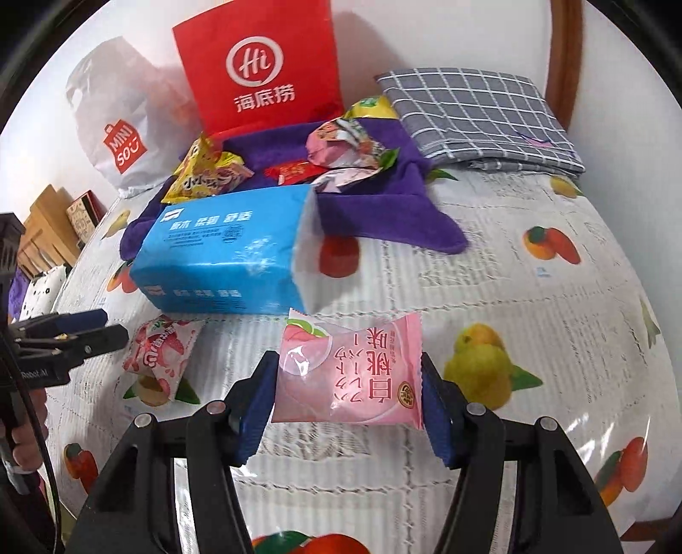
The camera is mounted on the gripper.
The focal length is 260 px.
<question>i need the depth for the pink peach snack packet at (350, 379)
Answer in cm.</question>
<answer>Maybe 10.1 cm.</answer>
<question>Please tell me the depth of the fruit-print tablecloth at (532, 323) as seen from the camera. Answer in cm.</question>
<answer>Around 16.7 cm.</answer>
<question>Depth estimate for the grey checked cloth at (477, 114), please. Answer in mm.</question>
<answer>Depth: 307 mm.</answer>
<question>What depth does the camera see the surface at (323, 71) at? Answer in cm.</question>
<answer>The camera is 27.4 cm from the surface at (323, 71).</answer>
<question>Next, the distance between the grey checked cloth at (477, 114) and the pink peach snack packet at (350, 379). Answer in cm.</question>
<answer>Approximately 42.6 cm.</answer>
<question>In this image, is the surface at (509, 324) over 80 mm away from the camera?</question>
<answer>Yep.</answer>
